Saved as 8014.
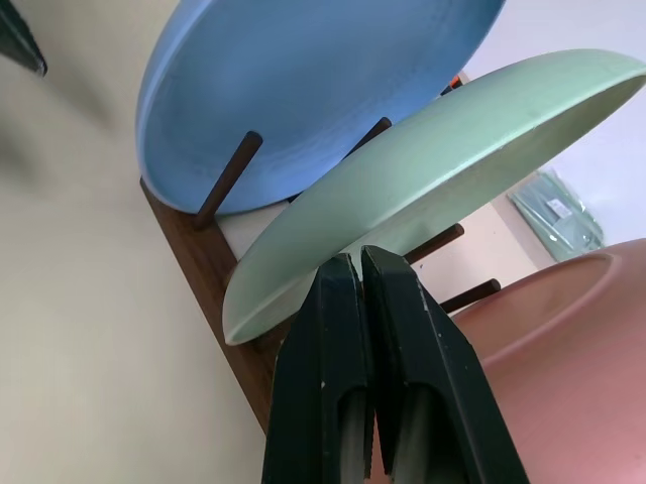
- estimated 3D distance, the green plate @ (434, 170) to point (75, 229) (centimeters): 19.3
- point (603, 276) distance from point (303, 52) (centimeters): 15.6
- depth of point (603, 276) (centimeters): 12.8
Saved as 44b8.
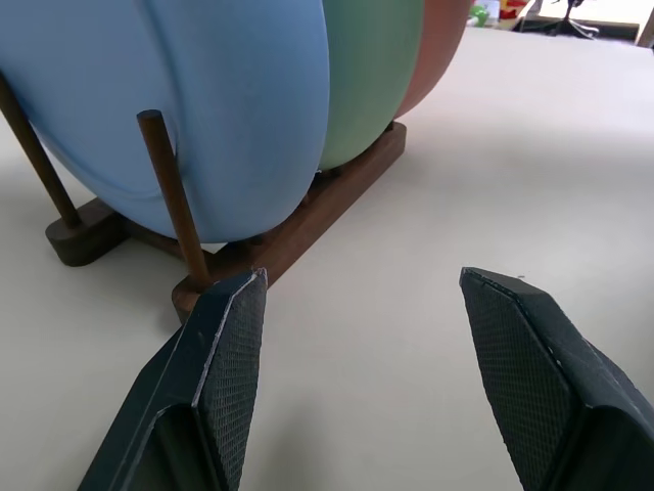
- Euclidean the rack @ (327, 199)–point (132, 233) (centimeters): 11.3
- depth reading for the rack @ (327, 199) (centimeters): 23.4
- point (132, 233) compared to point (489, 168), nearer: point (132, 233)
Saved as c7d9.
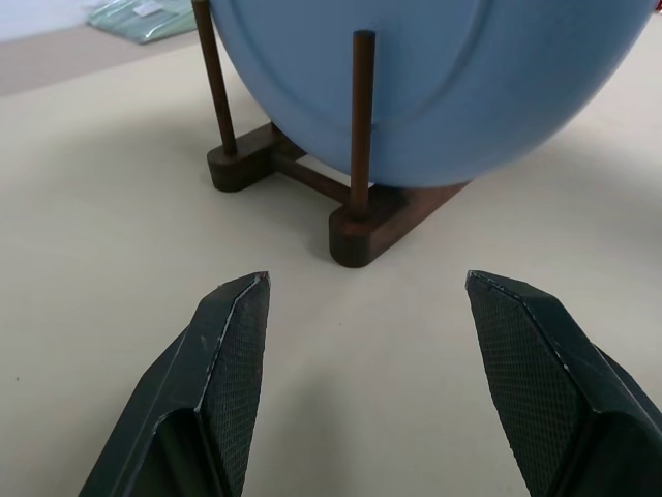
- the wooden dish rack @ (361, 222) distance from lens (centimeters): 19.0
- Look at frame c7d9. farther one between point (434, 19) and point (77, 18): point (77, 18)
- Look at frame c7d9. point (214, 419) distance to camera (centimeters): 6.2
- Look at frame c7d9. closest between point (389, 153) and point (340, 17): point (340, 17)
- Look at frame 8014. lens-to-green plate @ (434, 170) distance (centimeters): 9.2
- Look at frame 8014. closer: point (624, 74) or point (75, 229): point (624, 74)
